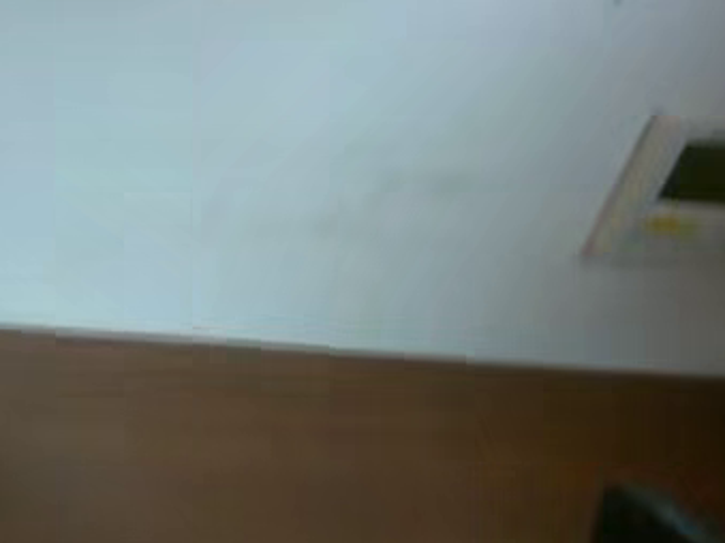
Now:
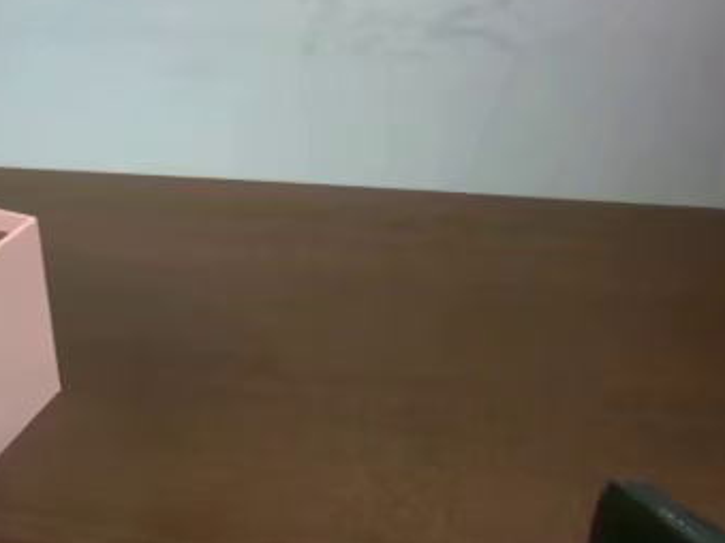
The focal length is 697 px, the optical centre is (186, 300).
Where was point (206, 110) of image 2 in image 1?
[102, 269]
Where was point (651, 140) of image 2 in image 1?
[491, 317]
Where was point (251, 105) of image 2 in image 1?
[144, 269]
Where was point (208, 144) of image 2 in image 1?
[104, 296]
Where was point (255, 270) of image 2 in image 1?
[139, 459]
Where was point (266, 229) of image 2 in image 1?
[152, 401]
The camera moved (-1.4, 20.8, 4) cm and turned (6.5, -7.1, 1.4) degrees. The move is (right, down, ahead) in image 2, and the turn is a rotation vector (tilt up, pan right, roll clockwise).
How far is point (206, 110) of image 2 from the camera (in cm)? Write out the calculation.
Same point in image 1: (102, 269)
Lens distortion: small
Without the rotation = (102, 269) rotated by (-6.5, 7.1, -1.4) degrees = (189, 349)
Parallax in y = 349 - 110 = 239 px
Pixels from centre = 349 - 300 = 49 px
Depth = (focal length * move down - pixels from centre * move ahead) / parallax = (697 * 20.8 - 49 * 4) / 239 = (14497.6 - 196) / 239 = 14301.6 / 239 = 59.8 cm
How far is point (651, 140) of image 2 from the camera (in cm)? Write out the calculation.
Same point in image 1: (491, 317)
Lens distortion: small
Without the rotation = (491, 317) rotated by (-6.5, 7.1, -1.4) degrees = (605, 391)
Parallax in y = 391 - 140 = 251 px
Pixels from centre = 391 - 300 = 91 px
Depth = (focal length * move down - pixels from centre * move ahead) / parallax = (697 * 20.8 - 91 * 4) / 251 = (14497.6 - 364) / 251 = 14133.6 / 251 = 56.3 cm
